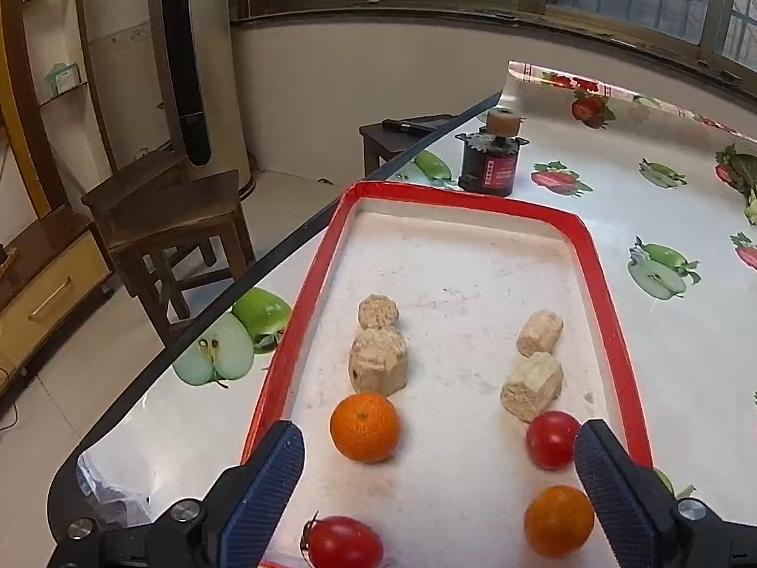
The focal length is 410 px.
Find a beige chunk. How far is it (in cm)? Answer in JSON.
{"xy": [534, 385], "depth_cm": 22.0}
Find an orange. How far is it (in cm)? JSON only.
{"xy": [560, 514], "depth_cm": 16.6}
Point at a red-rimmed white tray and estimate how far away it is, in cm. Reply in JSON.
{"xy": [464, 264], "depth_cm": 32.0}
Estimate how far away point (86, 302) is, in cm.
125.1
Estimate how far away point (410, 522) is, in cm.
18.6
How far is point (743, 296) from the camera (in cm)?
33.4
